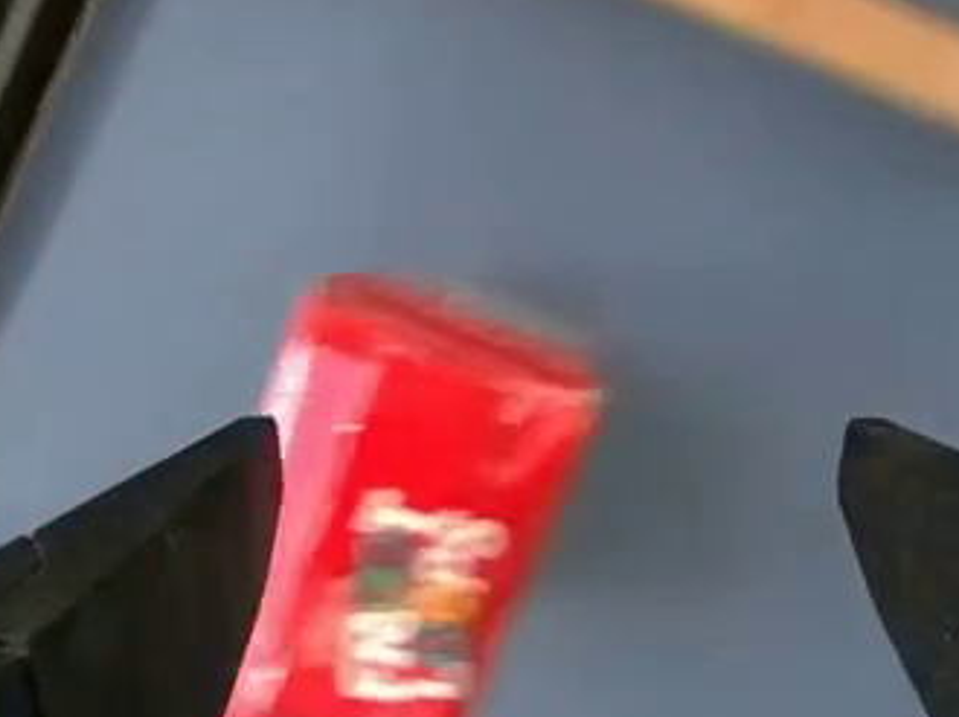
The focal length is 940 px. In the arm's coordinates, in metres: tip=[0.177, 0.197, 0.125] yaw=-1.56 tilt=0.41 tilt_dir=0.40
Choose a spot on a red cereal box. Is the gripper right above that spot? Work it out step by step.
Red cereal box: pixel (434, 404)
Going straight down, the gripper lands at: (577, 435)
Gap right in the image ≈ -0.020 m
Gap up in the image ≈ 0.004 m
Image right, in the arm's axes = (cos(yaw), sin(yaw)) = (cos(-1.56), sin(-1.56)) = (0.011, -1.000)
Image up, in the arm's axes = (-sin(yaw), cos(yaw)) = (1.000, 0.011)
Move = gap right * image right + gap up * image up = -0.020 * (0.011, -1.000) + 0.004 * (1.000, 0.011) = (0.004, 0.020) m
New position = tip + move = (0.177, 0.197) + (0.004, 0.020) = (0.181, 0.217) m
Distance to move = sqrt(0.004^2 + 0.020^2) = 0.02040 m
Lined up (within 0.02 m)? 0.02040 >= 0.02, so no
